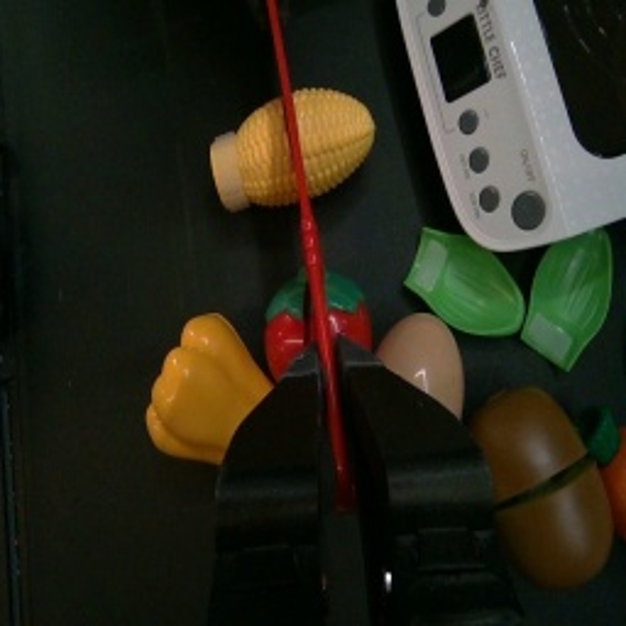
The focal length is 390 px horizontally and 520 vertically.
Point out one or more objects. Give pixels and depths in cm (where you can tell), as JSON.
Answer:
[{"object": "corn", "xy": [333, 147], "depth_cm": 18.3}, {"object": "knife", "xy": [311, 240]}]

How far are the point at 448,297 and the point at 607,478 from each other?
8.9 centimetres

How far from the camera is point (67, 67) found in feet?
0.787

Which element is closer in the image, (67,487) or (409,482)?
(409,482)

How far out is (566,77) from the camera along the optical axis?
0.176m

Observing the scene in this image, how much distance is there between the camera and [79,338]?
215 millimetres

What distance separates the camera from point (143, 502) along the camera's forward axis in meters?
0.201

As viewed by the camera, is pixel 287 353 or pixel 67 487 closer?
pixel 287 353

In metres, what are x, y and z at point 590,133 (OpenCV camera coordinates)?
(0.124, -0.060, 0.171)

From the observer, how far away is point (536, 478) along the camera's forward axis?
0.148 metres

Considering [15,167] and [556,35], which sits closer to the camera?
[556,35]

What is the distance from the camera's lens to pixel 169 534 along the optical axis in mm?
198

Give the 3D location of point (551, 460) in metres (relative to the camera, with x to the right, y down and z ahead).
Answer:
(0.092, 0.044, 0.149)

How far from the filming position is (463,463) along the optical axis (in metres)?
0.074

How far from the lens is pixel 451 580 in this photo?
0.067 metres

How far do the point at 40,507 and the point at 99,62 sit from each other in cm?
20.0

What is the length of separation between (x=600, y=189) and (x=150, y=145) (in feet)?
0.769
